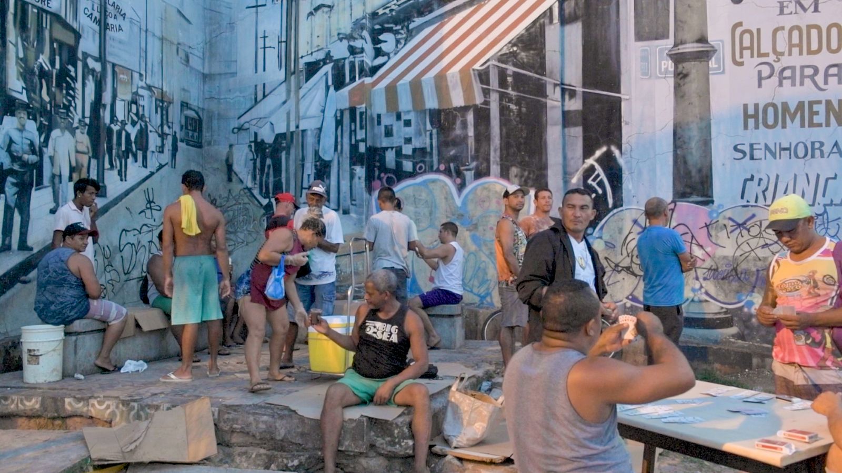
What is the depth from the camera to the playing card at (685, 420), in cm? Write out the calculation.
Edge pixels: (660, 420), (704, 420)
Actual span parallel to the image plane ≈ 19.9 cm
Span in pixels = 704 - 660 = 44 px
Focal length ≈ 790 px
Distance from the camera = focal length * actual span / span in pixels = 790 * 19.9 / 44 = 357.3 cm
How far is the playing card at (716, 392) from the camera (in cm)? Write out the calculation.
Edge pixels: (702, 394), (735, 388)
Actual span parallel to the image plane ≈ 17.6 cm
Span in pixels = sqrt((735 - 702)^2 + (394 - 388)^2) = 34 px
Distance from the camera = focal length * actual span / span in pixels = 790 * 17.6 / 34 = 408.9 cm
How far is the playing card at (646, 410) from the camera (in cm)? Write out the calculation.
Edge pixels: (624, 411), (673, 408)
Actual span parallel to the image plane ≈ 23.5 cm
Span in pixels = sqrt((673 - 624)^2 + (411 - 408)^2) = 49 px
Distance from the camera = focal length * actual span / span in pixels = 790 * 23.5 / 49 = 378.9 cm
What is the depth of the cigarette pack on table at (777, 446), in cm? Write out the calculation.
Edge pixels: (756, 441), (795, 449)
Actual span parallel to the image plane ≈ 16.1 cm
Span in pixels = sqrt((795 - 756)^2 + (449 - 441)^2) = 40 px
Distance from the camera = focal length * actual span / span in pixels = 790 * 16.1 / 40 = 318.0 cm
